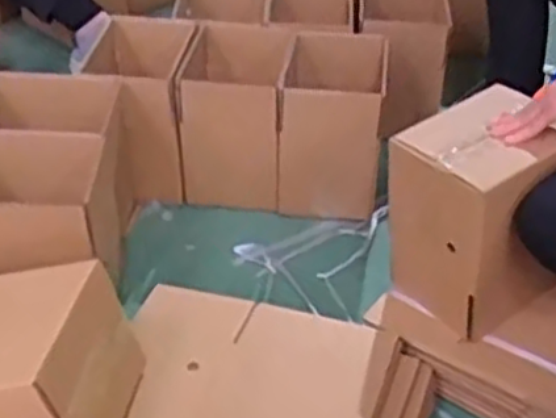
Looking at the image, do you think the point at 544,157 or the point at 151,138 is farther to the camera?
the point at 151,138

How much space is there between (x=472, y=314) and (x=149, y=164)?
1.900 feet

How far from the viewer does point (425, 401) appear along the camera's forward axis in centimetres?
108.7

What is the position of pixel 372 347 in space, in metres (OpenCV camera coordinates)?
(0.119, 0.175, 1.075)

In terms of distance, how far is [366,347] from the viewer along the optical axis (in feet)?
3.51

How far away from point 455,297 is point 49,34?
113.7 centimetres

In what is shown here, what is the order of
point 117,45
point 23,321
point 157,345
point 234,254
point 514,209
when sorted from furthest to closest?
point 117,45 > point 234,254 > point 157,345 > point 514,209 > point 23,321

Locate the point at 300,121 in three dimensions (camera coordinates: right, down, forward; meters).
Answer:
(0.034, -0.133, 1.307)

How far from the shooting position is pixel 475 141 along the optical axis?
102.0 centimetres

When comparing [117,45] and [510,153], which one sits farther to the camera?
[117,45]

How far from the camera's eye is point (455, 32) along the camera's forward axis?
5.645 feet

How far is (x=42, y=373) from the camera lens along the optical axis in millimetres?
840

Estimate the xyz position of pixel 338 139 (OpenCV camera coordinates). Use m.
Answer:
(0.093, -0.106, 1.320)

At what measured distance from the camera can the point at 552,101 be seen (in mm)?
957

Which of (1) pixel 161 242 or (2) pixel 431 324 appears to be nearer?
(2) pixel 431 324

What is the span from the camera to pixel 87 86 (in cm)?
128.0

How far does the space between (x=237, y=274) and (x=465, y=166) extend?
1.466ft

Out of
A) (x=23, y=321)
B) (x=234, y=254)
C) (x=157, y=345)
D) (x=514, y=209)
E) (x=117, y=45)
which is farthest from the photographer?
(x=117, y=45)

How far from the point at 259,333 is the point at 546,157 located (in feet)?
1.37

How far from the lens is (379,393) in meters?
1.03

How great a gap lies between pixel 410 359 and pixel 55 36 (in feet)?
3.65

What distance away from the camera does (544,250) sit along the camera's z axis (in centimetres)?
101.1

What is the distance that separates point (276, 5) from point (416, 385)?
2.807ft
